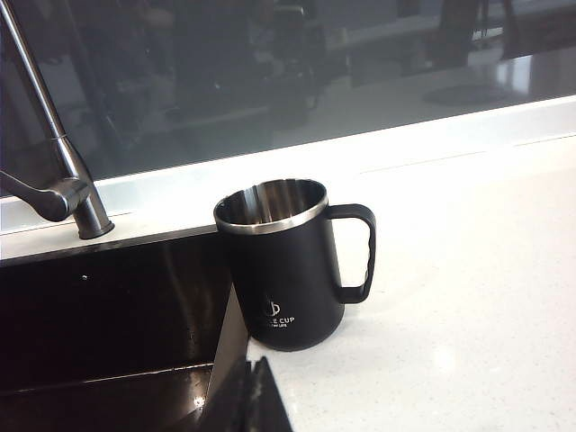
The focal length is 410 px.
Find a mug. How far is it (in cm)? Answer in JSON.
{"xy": [274, 224], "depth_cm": 26.8}
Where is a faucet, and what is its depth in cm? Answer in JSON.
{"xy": [73, 195], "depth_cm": 53.2}
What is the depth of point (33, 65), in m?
0.509
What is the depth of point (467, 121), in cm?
60.0
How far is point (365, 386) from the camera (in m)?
0.271
